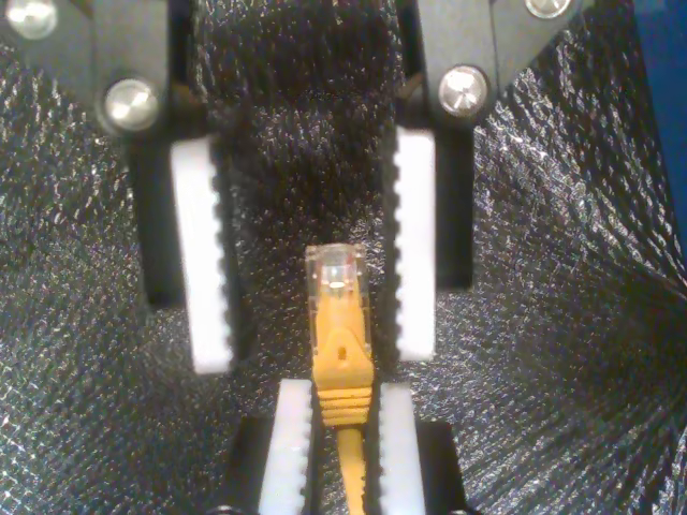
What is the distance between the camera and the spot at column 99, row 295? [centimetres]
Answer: The depth is 40.2 cm.
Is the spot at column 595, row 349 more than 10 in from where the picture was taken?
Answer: yes
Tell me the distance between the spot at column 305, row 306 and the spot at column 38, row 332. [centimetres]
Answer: Around 16.2 cm.
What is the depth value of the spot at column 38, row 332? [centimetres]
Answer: Maybe 39.8 cm.
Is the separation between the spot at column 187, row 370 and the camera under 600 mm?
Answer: yes
